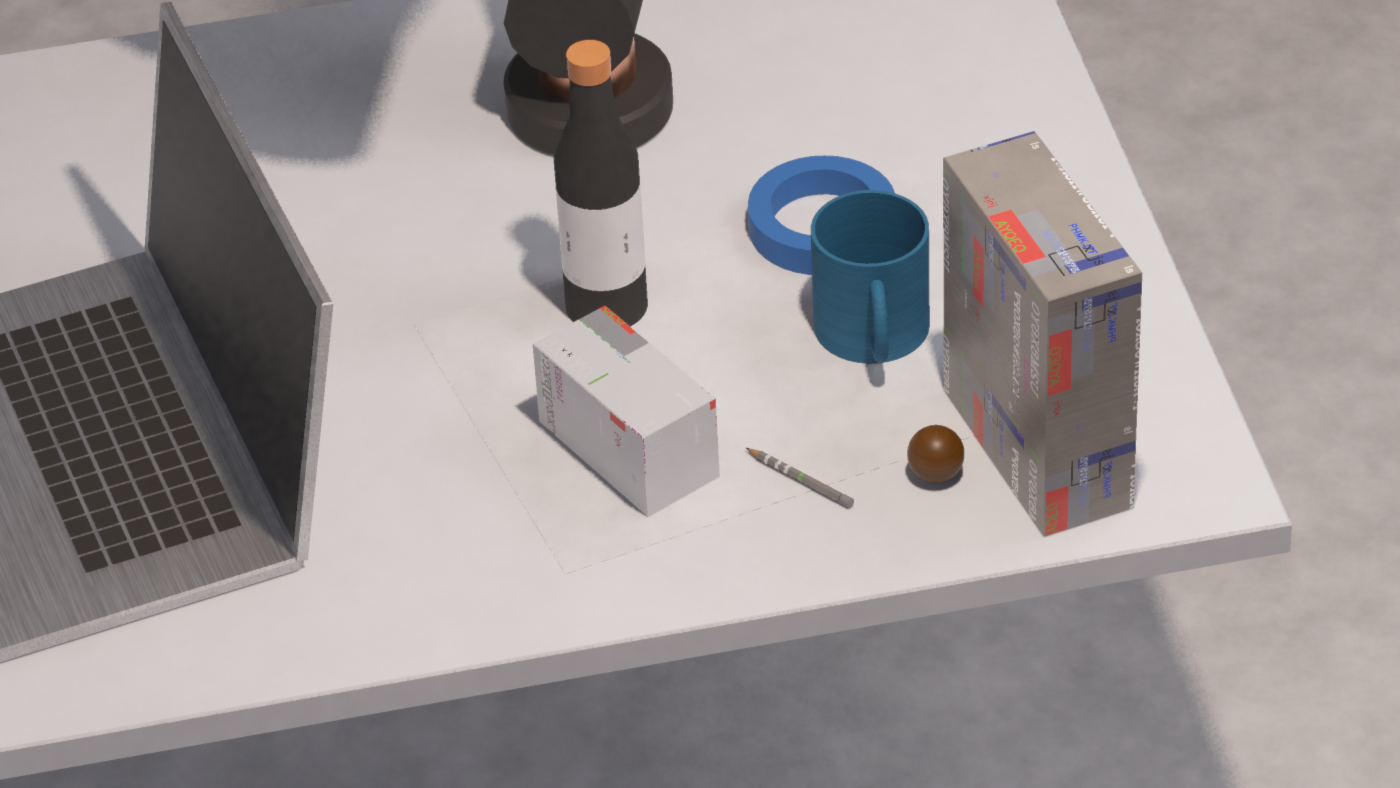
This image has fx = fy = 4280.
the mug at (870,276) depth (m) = 3.0
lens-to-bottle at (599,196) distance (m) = 3.0
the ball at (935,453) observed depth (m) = 2.9
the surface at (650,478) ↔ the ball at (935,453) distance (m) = 0.2
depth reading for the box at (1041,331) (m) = 2.8
